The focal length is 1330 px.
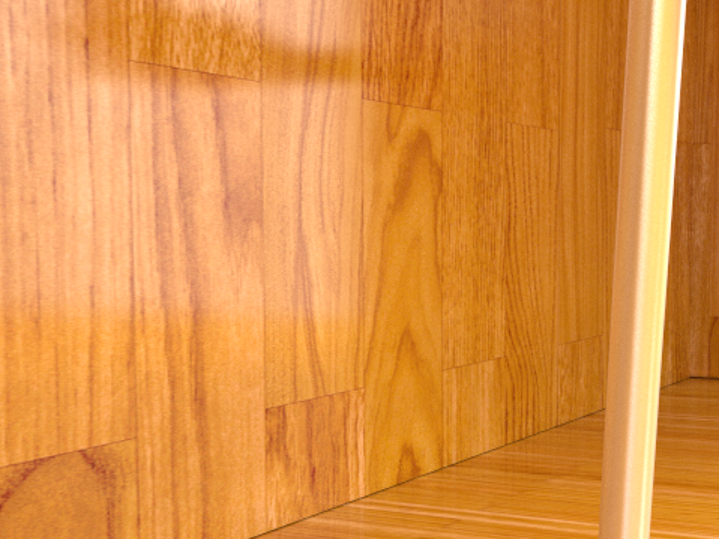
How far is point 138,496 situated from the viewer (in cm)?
66

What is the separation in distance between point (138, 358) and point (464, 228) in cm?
39

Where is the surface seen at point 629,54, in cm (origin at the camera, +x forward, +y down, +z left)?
(29, -5, -6)

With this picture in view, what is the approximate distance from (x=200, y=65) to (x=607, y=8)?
2.17 feet

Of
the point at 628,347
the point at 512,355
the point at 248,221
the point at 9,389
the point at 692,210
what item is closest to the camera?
the point at 628,347

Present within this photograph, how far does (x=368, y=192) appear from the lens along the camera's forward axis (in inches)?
34.0

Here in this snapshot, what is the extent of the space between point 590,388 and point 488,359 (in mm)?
242

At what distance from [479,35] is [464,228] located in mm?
147

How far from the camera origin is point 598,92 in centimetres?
125

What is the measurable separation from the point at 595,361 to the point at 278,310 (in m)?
0.56

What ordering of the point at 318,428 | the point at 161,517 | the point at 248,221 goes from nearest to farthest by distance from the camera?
the point at 161,517 → the point at 248,221 → the point at 318,428

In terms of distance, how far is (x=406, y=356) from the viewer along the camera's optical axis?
0.91m

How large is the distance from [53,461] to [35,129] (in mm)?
150

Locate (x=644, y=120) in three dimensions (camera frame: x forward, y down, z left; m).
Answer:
(0.29, -0.03, -0.06)

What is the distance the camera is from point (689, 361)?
5.06 feet

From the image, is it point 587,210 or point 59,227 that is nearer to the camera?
point 59,227

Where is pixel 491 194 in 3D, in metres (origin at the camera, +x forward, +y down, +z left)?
(1.04, -0.06, -0.10)

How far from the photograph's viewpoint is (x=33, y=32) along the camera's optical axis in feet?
1.95

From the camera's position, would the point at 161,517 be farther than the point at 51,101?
Yes

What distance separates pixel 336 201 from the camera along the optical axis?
0.83 meters

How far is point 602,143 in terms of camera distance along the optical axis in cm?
126

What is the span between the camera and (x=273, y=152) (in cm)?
77
